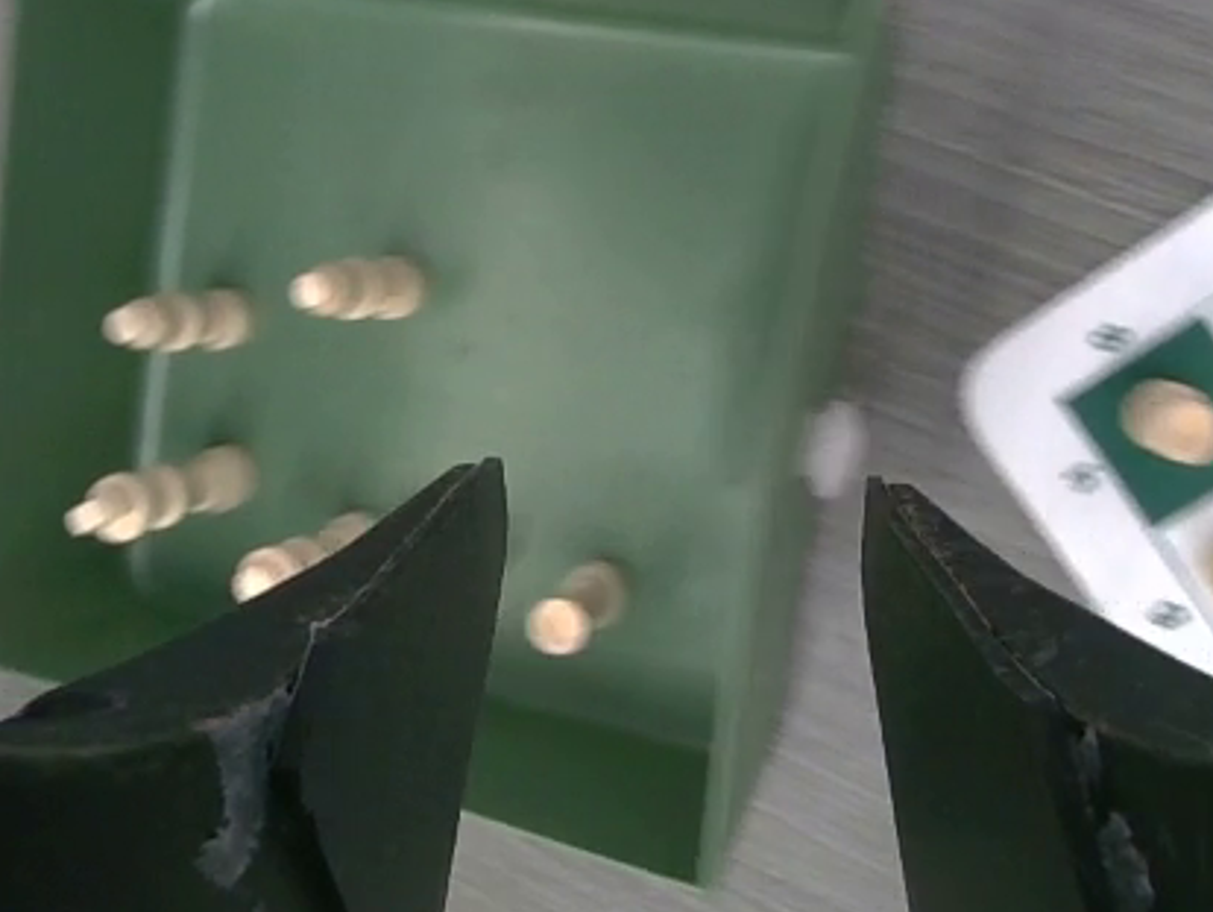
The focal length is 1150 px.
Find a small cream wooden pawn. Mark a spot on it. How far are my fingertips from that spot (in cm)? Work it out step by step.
Where the fingertips would meet: at (677, 504), depth: about 14.9 cm
Small cream wooden pawn: at (124, 505), depth: about 27.2 cm
Ahead = object depth - fingertip depth = 27.2 - 14.9 = 12.3 cm
Right of the fingertips: about -13.4 cm
Down from the fingertips: about 1.6 cm
Distance = sqrt(ahead^2 + right^2 + down^2) = sqrt(12.3^2 + (-13.4)^2 + 1.6^2) = 18.3 cm
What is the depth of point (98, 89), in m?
0.286
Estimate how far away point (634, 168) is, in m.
0.285
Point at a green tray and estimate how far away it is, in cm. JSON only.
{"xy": [613, 153], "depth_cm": 28.6}
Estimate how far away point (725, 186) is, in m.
0.280
